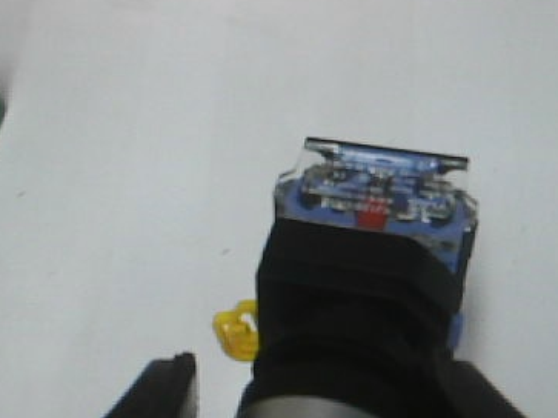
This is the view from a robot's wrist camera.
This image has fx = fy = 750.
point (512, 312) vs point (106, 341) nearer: point (512, 312)
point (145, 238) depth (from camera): 24.3 cm
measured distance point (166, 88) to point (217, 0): 4.1 cm
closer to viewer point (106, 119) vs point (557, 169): point (557, 169)
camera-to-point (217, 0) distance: 28.4 cm
